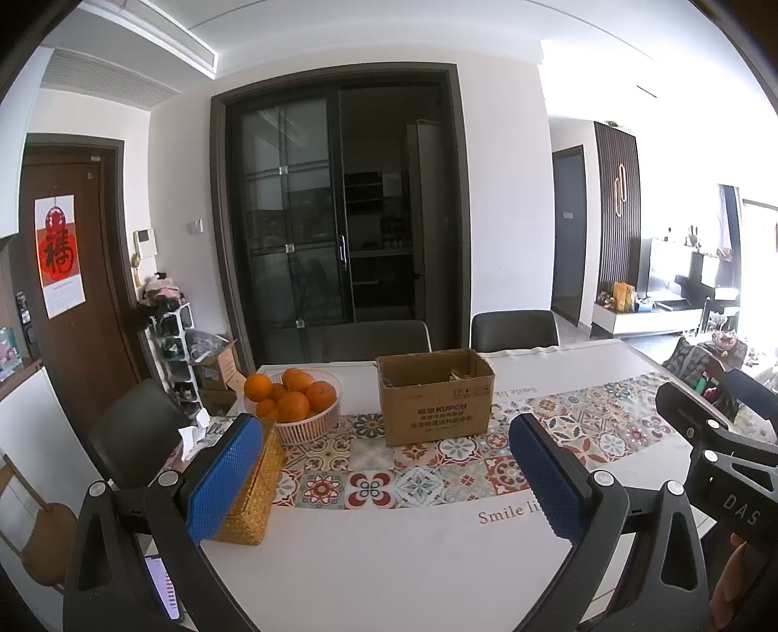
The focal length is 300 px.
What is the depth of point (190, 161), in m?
1.401
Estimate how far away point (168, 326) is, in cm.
157.6
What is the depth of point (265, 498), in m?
0.437
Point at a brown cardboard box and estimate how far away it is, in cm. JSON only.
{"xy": [434, 396], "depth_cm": 56.5}
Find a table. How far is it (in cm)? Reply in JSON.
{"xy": [389, 564], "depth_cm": 35.0}
